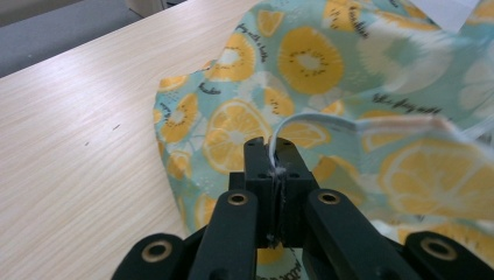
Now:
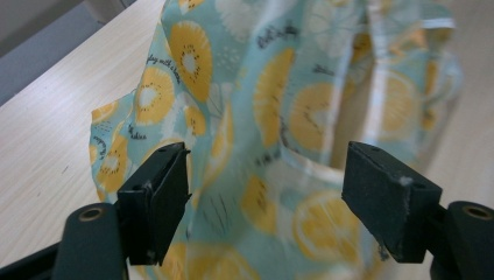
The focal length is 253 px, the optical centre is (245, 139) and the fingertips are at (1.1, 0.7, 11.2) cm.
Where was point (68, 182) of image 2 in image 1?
[120, 138]
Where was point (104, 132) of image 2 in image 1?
[171, 101]
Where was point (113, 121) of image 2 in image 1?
[181, 92]
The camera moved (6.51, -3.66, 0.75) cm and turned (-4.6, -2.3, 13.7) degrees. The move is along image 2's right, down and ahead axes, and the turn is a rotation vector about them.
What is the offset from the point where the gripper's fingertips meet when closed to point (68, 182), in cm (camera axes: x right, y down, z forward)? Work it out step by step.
In image 1: (120, 138)
Lens distortion: small
Corrected for the turn = (120, 138) rotated by (4.6, 2.3, -13.7) degrees = (133, 146)
Parallax in x = 133 - 68 = 65 px
Pixels from centre = 133 - 245 = -112 px
Depth = (focal length * move right - pixels from centre * move ahead) / parallax = (253 * 6.51 - (-112) * 0.75) / 65 = (1647.03 - (-84)) / 65 = 1731.03 / 65 = 26.6 cm
Right of the camera: about -18.9 cm
Down from the camera: about 4.6 cm
Offset = (right, down, depth) - fingertips = (-18.9, 4.6, 26.6) - (1.1, 0.7, 11.2) = (-20.0, 3.9, 15.4) cm
Is that point where the fingertips would close? no
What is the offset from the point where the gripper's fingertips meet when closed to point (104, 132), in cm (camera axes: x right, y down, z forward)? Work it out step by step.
In image 1: (171, 101)
Lens distortion: small
Corrected for the turn = (171, 101) rotated by (4.6, 2.3, -13.7) degrees = (172, 98)
Parallax in x = 172 - 104 = 68 px
Pixels from centre = 172 - 245 = -73 px
Depth = (focal length * move right - pixels from centre * move ahead) / parallax = (253 * 6.51 - (-73) * 0.75) / 68 = (1647.03 - (-54.75)) / 68 = 1701.78 / 68 = 25.0 cm
Right of the camera: about -14.1 cm
Down from the camera: about -0.7 cm
Offset = (right, down, depth) - fingertips = (-14.1, -0.7, 25.0) - (1.1, 0.7, 11.2) = (-15.2, -1.4, 13.8) cm
Is that point where the fingertips would close? no
